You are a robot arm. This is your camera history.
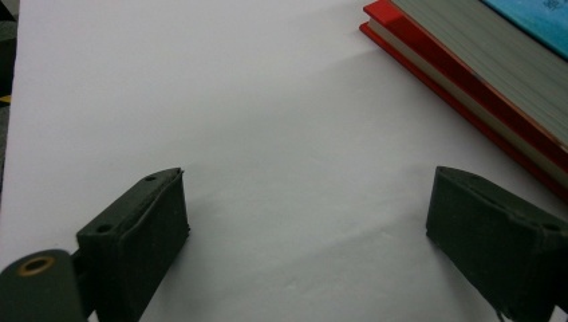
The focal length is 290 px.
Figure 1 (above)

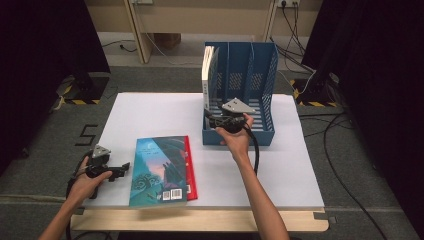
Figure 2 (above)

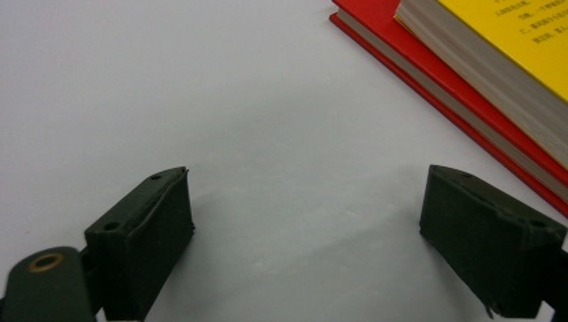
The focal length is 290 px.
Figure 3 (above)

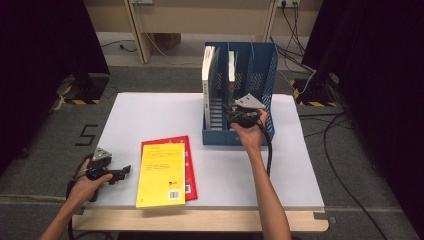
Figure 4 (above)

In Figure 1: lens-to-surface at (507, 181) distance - 10.6 cm
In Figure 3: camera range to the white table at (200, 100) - 12.5 cm
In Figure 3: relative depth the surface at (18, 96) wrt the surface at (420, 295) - 3.7 cm
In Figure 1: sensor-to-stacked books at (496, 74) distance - 8.9 cm
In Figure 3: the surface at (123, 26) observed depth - 14.8 cm
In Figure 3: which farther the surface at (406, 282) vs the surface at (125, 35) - the surface at (125, 35)
